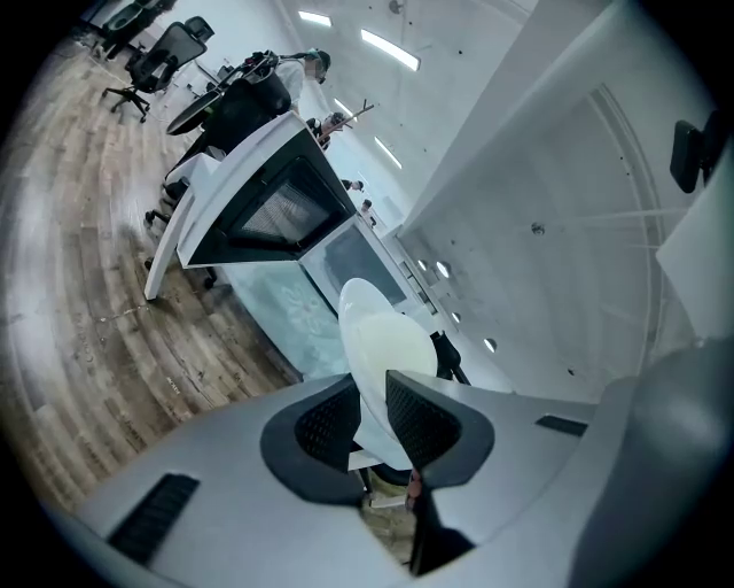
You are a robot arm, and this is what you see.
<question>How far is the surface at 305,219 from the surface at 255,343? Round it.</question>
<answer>It's about 42 inches.</answer>
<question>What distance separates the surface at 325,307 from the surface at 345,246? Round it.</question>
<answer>They're about 8 inches apart.</answer>
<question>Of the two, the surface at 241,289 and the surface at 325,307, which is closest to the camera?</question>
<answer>I'd say the surface at 241,289.</answer>
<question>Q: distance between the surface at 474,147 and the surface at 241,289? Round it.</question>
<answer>roughly 76 inches</answer>
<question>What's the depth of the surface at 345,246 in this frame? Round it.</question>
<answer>Looks like 20 inches.</answer>
